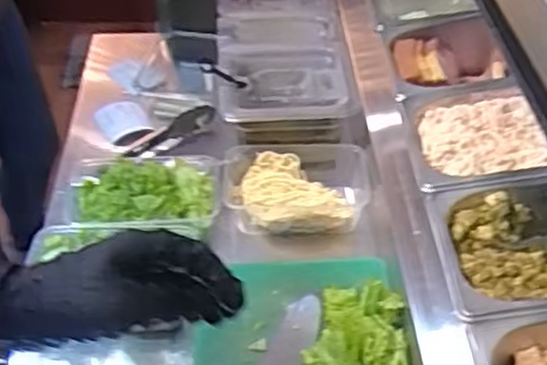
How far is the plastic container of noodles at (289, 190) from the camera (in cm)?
88.5
